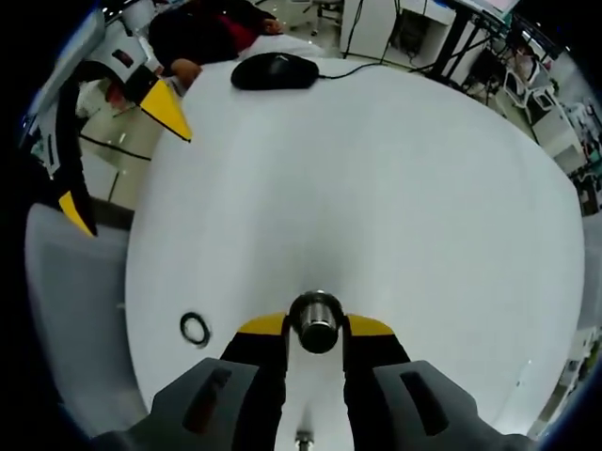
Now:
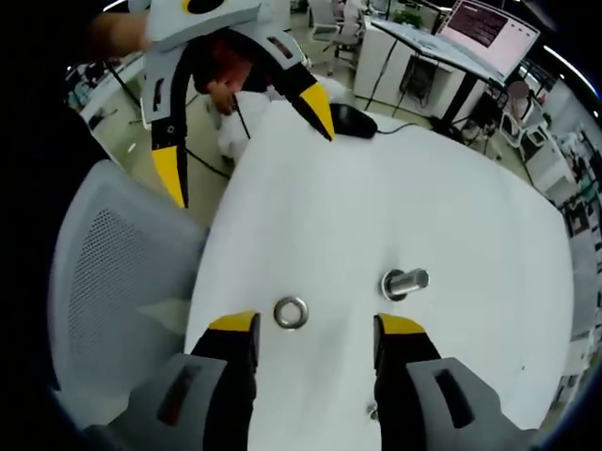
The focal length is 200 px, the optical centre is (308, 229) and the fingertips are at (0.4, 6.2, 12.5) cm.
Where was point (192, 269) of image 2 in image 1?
[122, 274]
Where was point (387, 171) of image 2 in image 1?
[326, 126]
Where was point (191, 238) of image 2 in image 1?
[114, 245]
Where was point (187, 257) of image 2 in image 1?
[117, 262]
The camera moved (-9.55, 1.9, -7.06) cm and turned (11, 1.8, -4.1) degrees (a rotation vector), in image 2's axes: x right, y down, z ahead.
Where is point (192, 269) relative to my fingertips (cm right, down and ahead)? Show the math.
Match in image 1: (122, 274)
Lens distortion: too large to triangulate
Depth by eye ≈ 21.5 cm
Right of the camera ≈ -14.4 cm
Down from the camera ≈ 4.9 cm
From the fingertips = (right, down, depth) − fingertips = (-14.4, 4.9, 21.5) − (0.4, 6.2, 12.5) = (-14.8, -1.3, 9.0) cm
Between the fingers? no
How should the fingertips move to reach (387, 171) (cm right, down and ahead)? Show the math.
Match in image 1: (326, 126)
Lens distortion: too large to triangulate
Depth by eye ≈ 27.0 cm
Right of the camera ≈ 11.6 cm
Down from the camera ≈ -8.6 cm
From the fingertips = (right, down, depth) − fingertips = (11.6, -8.6, 27.0) − (0.4, 6.2, 12.5) = (11.2, -14.8, 14.5) cm
Between the fingers? no
